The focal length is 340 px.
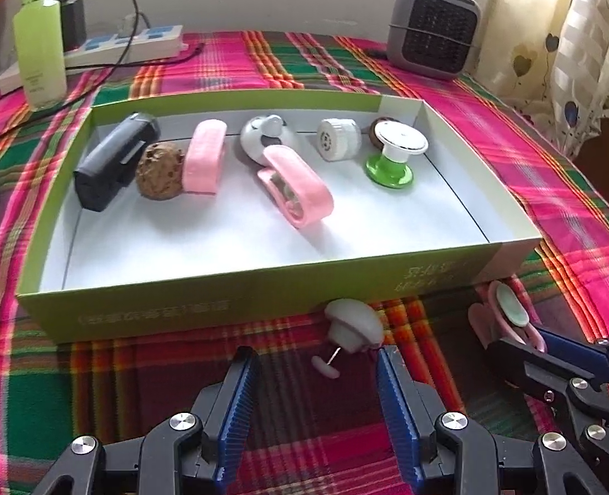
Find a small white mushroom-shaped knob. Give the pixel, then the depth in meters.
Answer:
[352,327], 0.122 meters

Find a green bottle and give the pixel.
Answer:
(37, 39)

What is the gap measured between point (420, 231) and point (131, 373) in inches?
6.43

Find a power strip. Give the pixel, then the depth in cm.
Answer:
(117, 44), 30.8 cm

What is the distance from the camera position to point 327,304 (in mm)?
130

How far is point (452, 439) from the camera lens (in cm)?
6.4

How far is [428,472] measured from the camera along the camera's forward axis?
58mm

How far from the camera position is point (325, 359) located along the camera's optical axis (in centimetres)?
13.2

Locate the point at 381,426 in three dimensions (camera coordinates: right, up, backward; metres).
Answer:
(0.029, -0.068, -0.117)

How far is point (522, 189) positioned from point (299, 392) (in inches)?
9.93

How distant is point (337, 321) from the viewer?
0.124m

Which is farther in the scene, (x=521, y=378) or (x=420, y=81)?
(x=420, y=81)

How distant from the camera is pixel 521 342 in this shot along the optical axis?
0.125 m

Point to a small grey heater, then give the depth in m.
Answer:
(430, 28), 0.351 m

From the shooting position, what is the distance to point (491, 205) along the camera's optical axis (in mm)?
188

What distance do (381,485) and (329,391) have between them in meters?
0.043

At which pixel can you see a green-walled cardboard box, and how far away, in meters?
(182,302), 0.113 meters

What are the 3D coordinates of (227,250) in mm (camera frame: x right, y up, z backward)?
(-37, -1, -161)

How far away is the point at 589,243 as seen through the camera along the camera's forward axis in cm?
22.2

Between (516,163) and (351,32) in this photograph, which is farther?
(351,32)

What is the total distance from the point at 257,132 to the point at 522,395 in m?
0.202

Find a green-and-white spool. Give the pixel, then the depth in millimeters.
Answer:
(396,154), 198 millimeters

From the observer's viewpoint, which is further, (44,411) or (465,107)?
(465,107)
